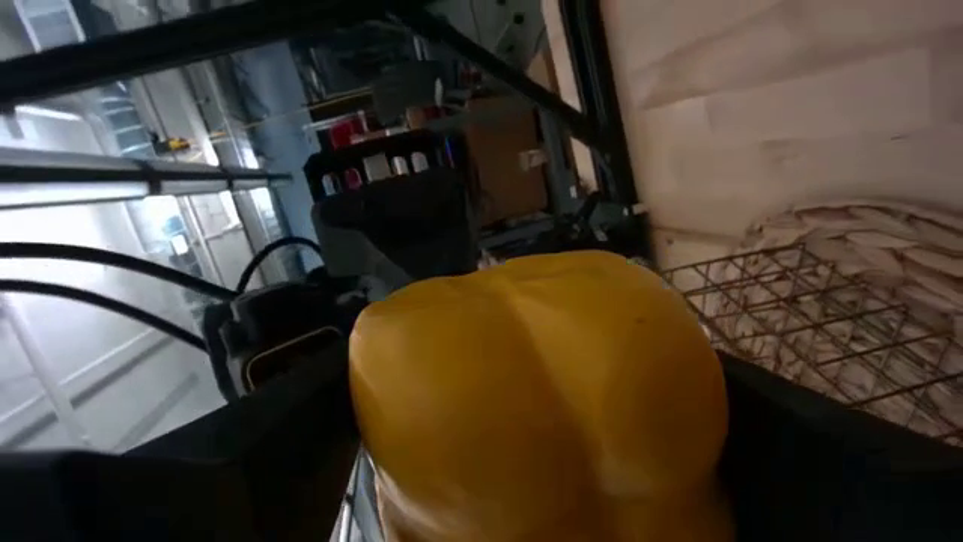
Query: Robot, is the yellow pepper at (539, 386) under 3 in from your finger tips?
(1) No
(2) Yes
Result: (2) Yes
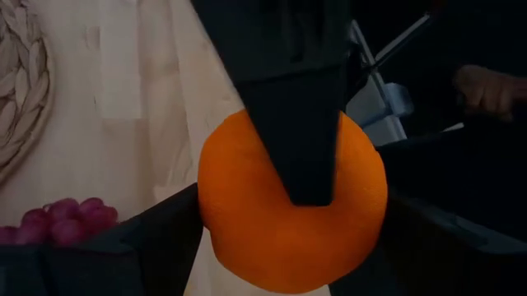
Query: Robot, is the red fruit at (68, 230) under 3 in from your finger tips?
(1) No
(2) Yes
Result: (1) No
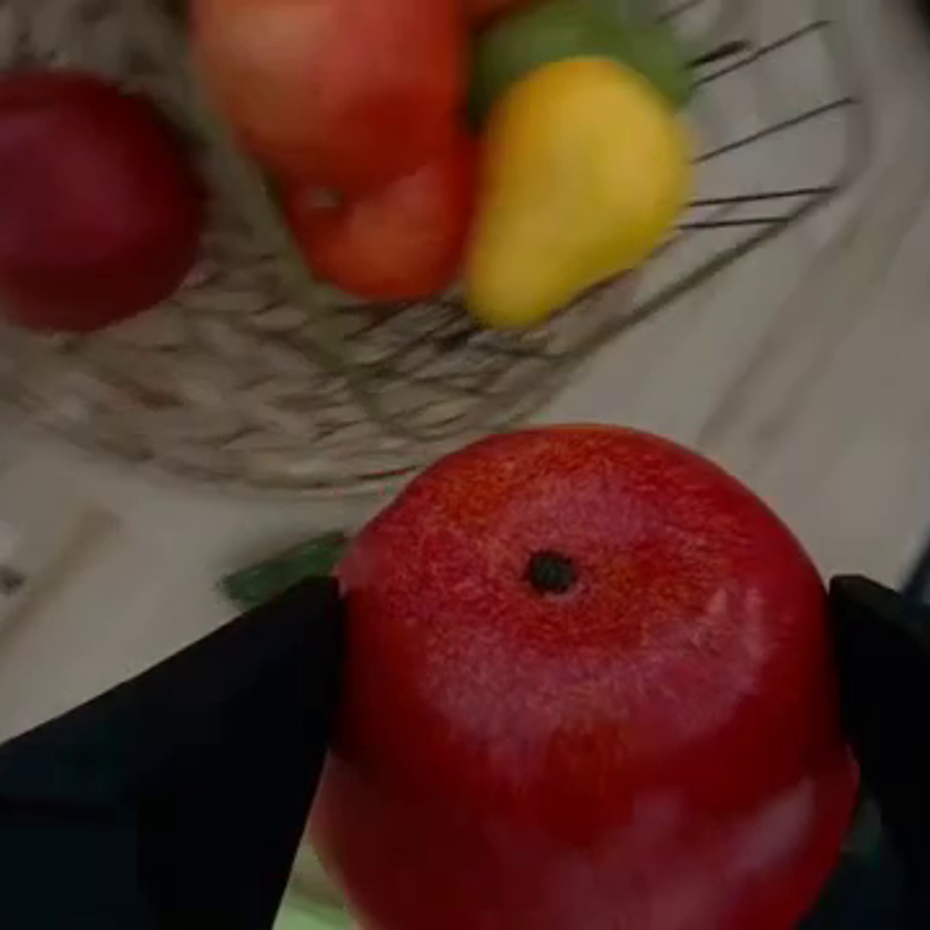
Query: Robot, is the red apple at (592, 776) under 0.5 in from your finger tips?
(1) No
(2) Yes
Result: (1) No
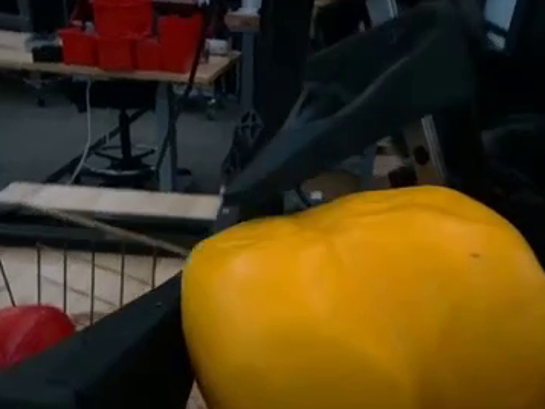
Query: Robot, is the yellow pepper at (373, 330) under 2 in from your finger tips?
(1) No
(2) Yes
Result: (2) Yes
